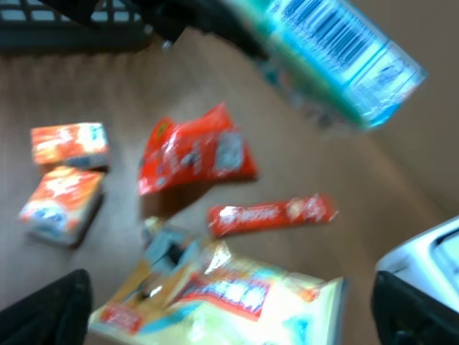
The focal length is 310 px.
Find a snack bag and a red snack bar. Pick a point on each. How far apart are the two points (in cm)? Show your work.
Snack bag: at (198, 151), depth: about 34.4 cm
Red snack bar: at (231, 219), depth: about 34.7 cm
Offset in the image plane: about 8.4 cm
Depth offset = 34.7 - 34.4 = 0.3 cm
Distance = sqrt(offset in the image plane^2 + depth offset^2) = sqrt(8.4^2 + 0.3^2) = 8.4 cm
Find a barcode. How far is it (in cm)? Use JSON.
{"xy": [321, 20], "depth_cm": 9.0}
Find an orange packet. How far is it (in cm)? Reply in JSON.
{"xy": [70, 145], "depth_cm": 34.0}
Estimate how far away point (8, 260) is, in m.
0.288
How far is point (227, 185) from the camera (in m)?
0.388
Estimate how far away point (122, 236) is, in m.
0.324
